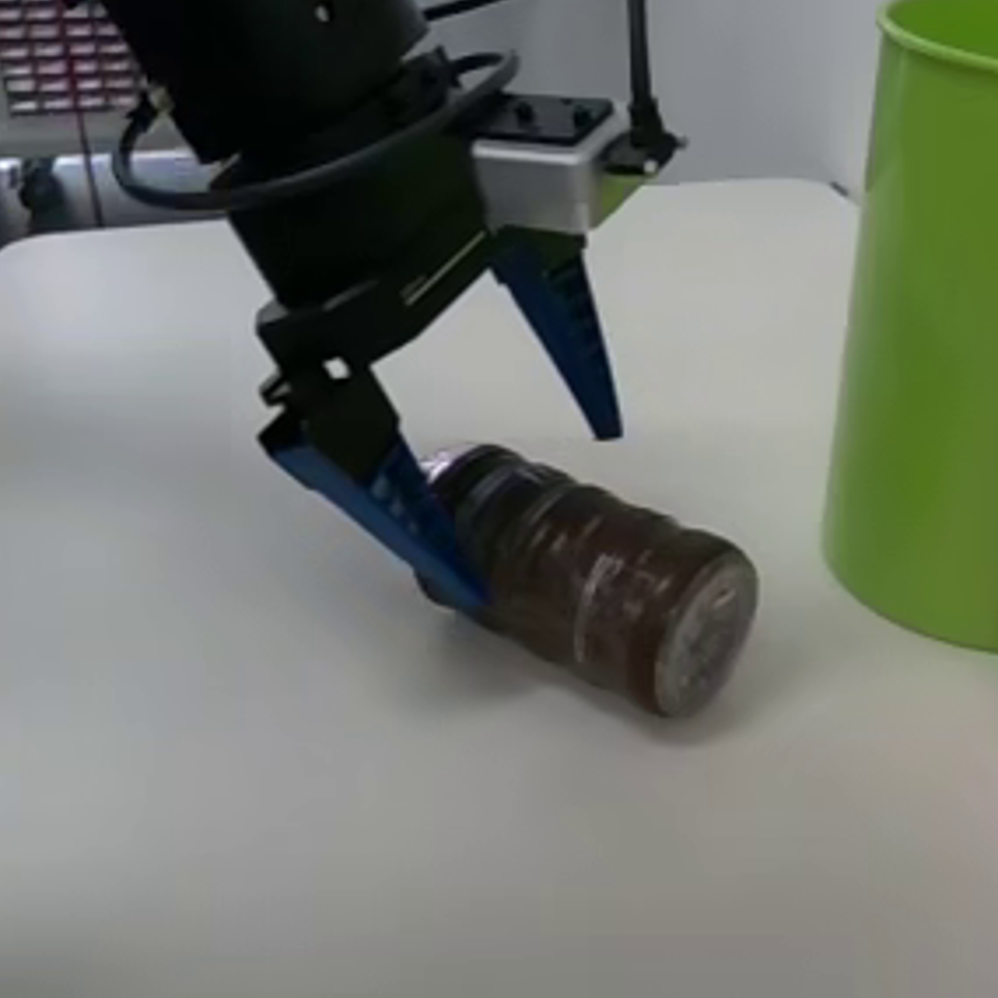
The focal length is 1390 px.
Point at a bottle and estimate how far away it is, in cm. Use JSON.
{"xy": [600, 586], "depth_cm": 45.0}
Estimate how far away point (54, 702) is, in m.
0.484
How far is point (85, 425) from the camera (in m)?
0.663
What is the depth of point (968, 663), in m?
0.518
